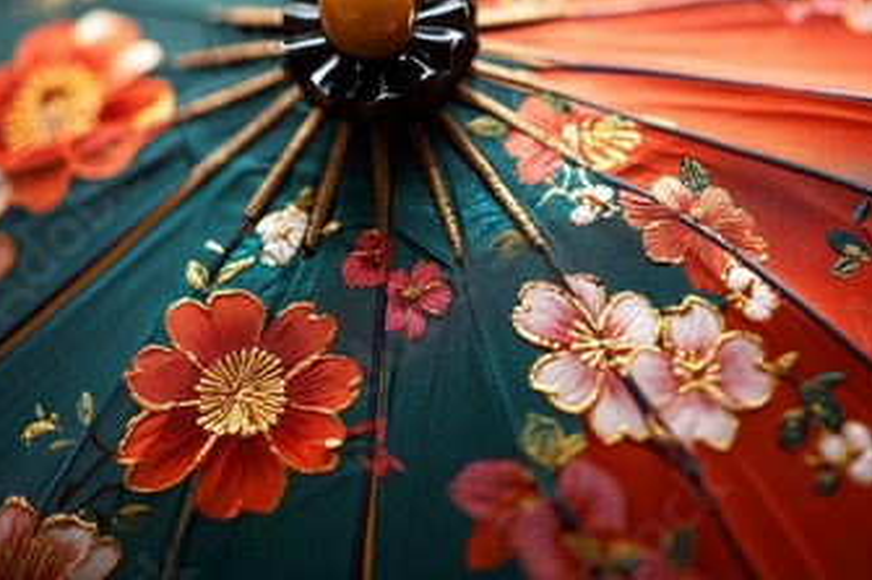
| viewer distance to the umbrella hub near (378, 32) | 41.5cm |
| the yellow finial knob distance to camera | 41.2cm |
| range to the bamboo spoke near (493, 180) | 42.2cm |
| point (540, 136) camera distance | 42.9cm |
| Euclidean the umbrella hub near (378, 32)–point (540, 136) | 4.6cm |
